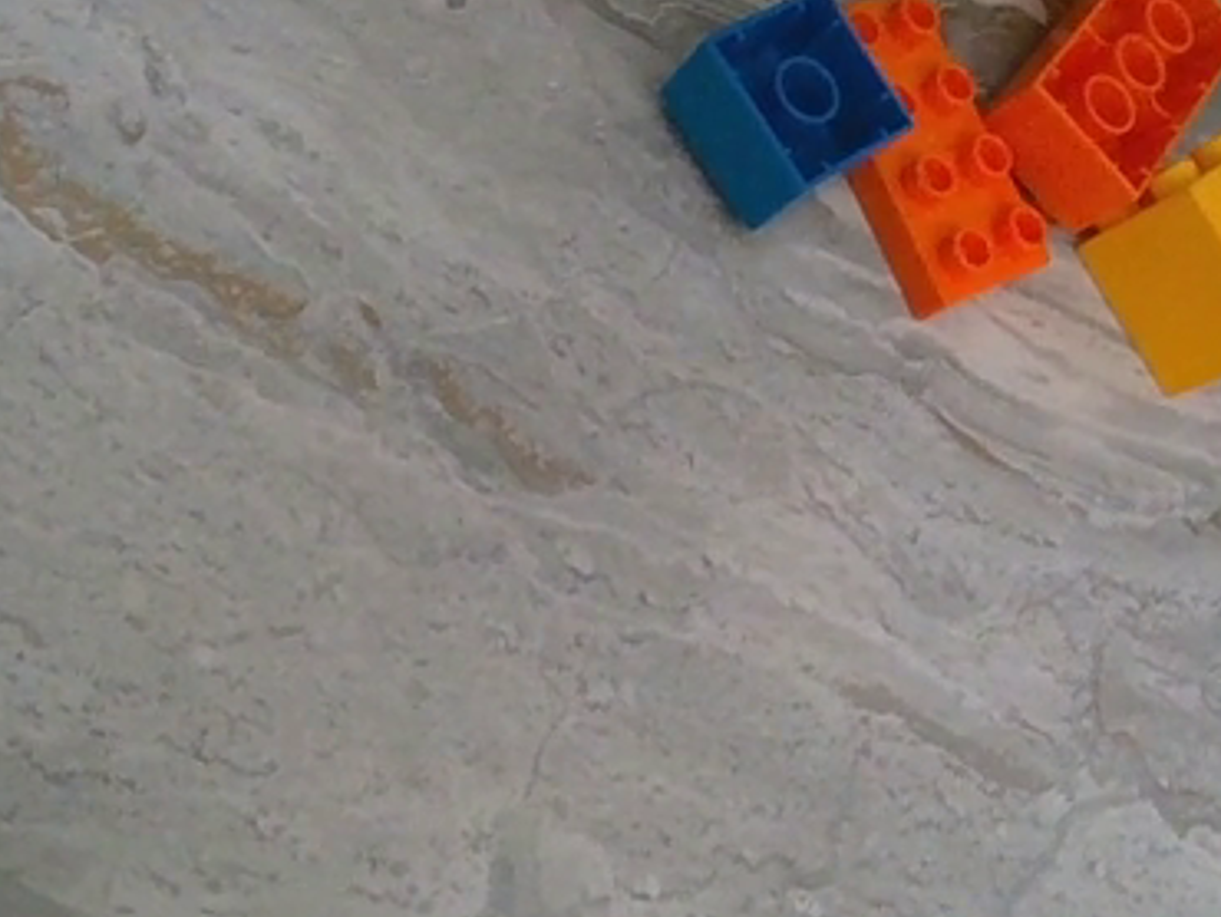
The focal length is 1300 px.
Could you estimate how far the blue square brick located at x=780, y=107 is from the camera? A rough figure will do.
23cm or so.
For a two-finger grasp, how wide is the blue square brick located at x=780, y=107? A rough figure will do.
My estimate is 4cm.
